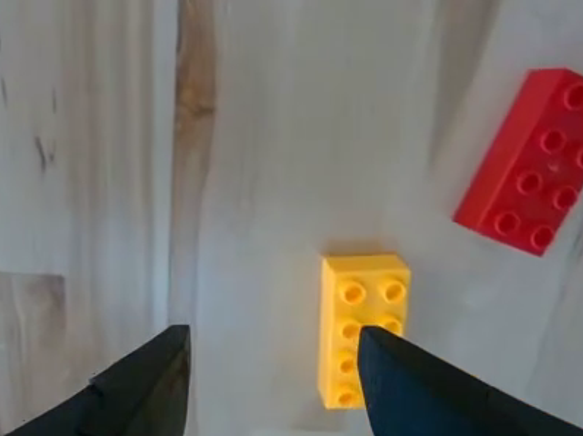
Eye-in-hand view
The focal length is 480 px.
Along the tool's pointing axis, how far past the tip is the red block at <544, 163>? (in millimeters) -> 79 millimeters
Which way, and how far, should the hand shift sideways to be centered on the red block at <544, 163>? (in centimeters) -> right by 10.1 centimeters
